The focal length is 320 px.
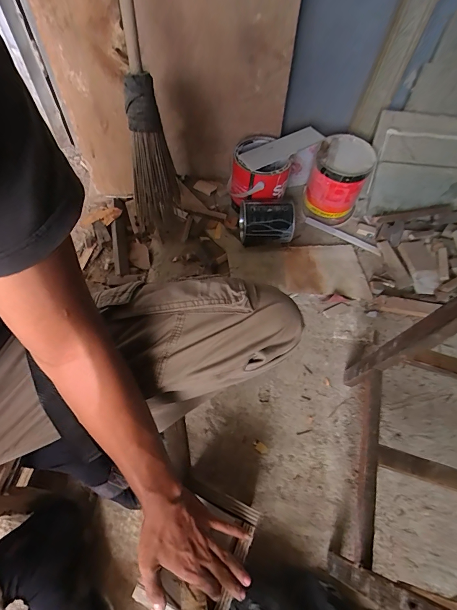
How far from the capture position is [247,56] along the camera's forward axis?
697 mm

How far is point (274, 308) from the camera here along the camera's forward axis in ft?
1.335

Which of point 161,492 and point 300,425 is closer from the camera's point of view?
point 161,492

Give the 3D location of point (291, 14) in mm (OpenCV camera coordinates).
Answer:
(132, -610, 668)

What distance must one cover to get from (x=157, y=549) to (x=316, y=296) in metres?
0.589

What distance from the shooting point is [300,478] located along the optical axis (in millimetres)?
590

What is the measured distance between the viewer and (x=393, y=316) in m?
0.769

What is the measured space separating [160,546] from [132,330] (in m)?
0.269

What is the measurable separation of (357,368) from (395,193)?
0.581 metres

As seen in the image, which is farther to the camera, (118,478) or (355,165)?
(355,165)

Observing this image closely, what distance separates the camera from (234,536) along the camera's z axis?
449 mm

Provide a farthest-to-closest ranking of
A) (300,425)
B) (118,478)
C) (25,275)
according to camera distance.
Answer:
(300,425), (118,478), (25,275)

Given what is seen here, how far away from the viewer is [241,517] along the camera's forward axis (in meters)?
0.467

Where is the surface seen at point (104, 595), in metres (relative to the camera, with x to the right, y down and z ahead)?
(-0.189, 0.444, 0.486)

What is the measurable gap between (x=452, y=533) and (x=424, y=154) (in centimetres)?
85.6

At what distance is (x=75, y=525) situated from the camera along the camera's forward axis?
0.515 m

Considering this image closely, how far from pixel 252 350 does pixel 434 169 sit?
82.7cm

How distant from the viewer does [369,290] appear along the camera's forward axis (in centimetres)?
79.1

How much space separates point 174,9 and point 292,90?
354 millimetres

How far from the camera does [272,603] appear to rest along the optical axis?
0.449 metres

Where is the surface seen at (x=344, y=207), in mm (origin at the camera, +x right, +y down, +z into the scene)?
(326, -275, 892)

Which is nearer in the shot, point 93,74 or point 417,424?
point 417,424

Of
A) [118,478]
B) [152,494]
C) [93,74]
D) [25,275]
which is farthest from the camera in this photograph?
[93,74]
